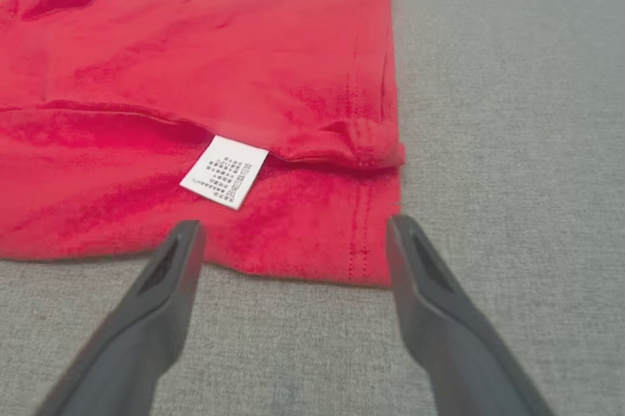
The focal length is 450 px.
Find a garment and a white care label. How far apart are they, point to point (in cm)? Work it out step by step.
Garment: at (13, 150), depth: about 22.5 cm
White care label: at (221, 175), depth: about 18.9 cm
Gap in the image plane: about 11.0 cm
Depth gap = 22.5 - 18.9 = 3.6 cm
Total distance = sqrt(gap in the image plane^2 + depth gap^2) = sqrt(11.0^2 + 3.6^2) = 11.6 cm
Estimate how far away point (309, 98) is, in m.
0.230
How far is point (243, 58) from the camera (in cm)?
25.6
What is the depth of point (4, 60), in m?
0.286
